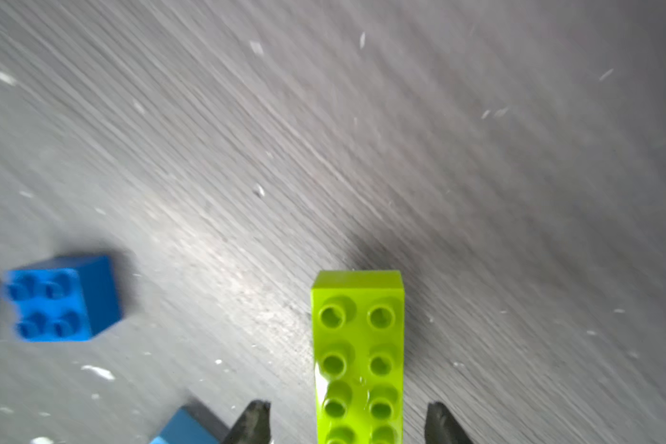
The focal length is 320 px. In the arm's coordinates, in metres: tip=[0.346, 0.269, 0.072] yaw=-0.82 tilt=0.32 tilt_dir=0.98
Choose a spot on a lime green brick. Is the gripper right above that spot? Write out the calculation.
Lime green brick: at (358, 368)
Where the gripper would land: (367, 386)
Gap right in the picture ≈ -0.003 m
Gap up in the picture ≈ 0.007 m
Picture right, in the arm's axes = (cos(yaw), sin(yaw)) = (cos(-0.82), sin(-0.82)) = (0.682, -0.731)
Picture up, in the arm's axes = (-sin(yaw), cos(yaw)) = (0.731, 0.682)
Move = gap right * picture right + gap up * picture up = -0.003 * (0.682, -0.731) + 0.007 * (0.731, 0.682) = (0.003, 0.007) m
New position = tip + move = (0.346, 0.269) + (0.003, 0.007) = (0.349, 0.276) m
Distance to move = sqrt(0.003^2 + 0.007^2) = 0.008 m
Lined up (within 0.02 m)? 0.008 < 0.02, so yes
